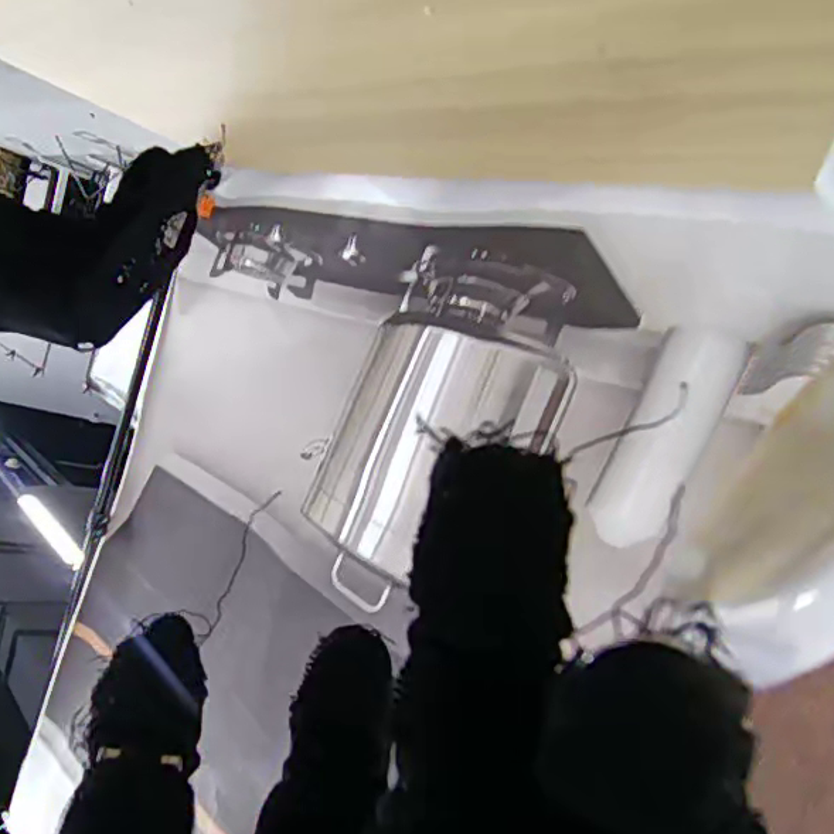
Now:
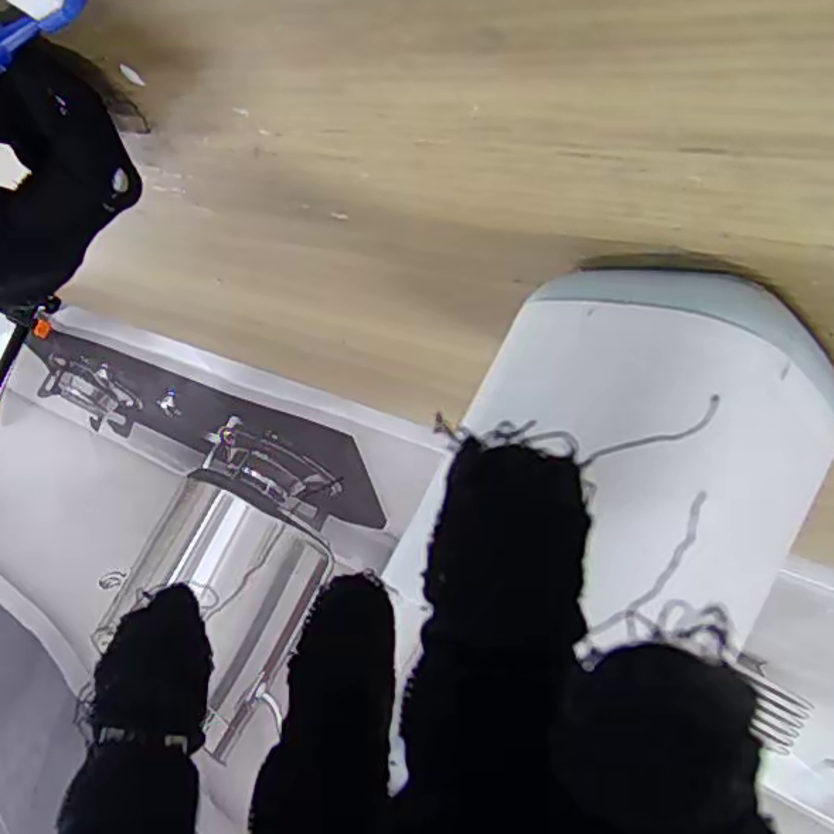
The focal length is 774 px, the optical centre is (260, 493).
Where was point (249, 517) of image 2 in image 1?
[464, 350]
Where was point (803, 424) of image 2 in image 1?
out of view
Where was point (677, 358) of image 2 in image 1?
out of view
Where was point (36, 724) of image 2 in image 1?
[258, 602]
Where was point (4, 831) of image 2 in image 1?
[240, 710]
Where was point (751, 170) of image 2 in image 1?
out of view
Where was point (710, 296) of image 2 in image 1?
out of view
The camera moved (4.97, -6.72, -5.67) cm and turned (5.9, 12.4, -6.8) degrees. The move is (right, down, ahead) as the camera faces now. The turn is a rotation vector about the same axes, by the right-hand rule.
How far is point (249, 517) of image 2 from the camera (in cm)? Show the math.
Same point in image 1: (464, 350)
Lens distortion: small
Corrected for the turn = (464, 350) rotated by (-5.9, -12.4, 6.8) degrees = (301, 449)
Shift in y = 449 - 517 = -68 px
Pixels from centre = 449 - 493 = -44 px
Depth = (focal length · move down - pixels from centre · move ahead) / shift = (774 · (-6.72) - (-44) · (-5.67)) / (-68) = (-5201.28 - 249.48) / (-68) = -5450.76 / (-68) = 80.2 cm
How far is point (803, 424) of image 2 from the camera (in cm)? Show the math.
Same point in image 1: out of view, so can't triangulate
Depth ≈ 20.2 cm
